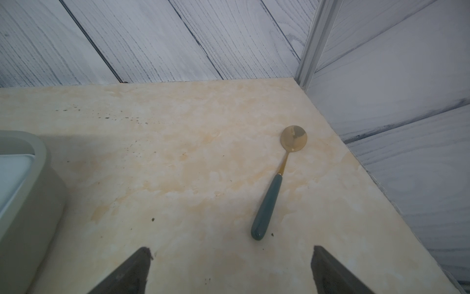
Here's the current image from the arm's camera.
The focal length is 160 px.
Q1. Still short of the dark teal handle after the jaws advance 0.2 m straight ahead?
A1. No.

Q2. Give the horizontal offset in the image from the fingertips to the dark teal handle. Roughly is fine.
A2. Right: 0.04 m.

